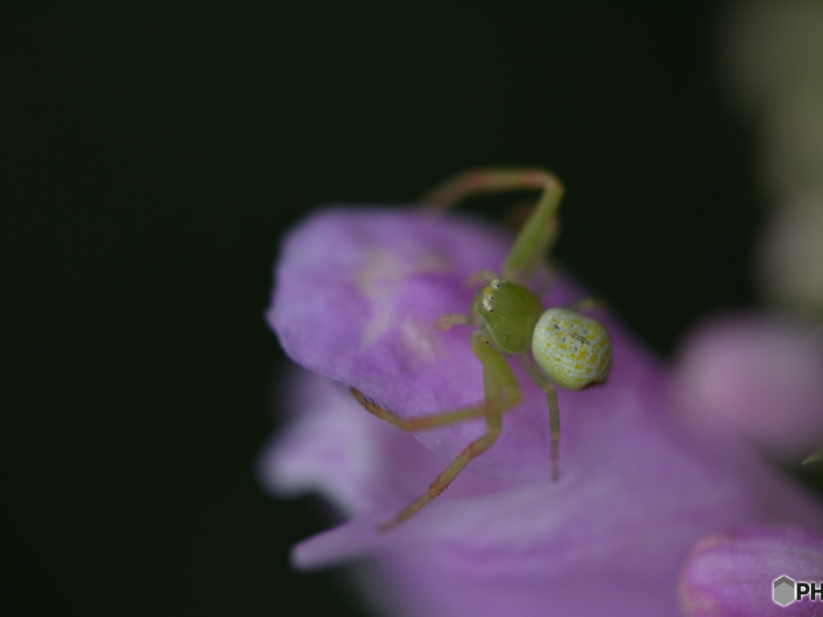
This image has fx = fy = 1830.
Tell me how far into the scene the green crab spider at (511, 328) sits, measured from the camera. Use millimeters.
That's 55 millimeters.
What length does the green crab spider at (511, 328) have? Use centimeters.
1.1 centimeters or so.
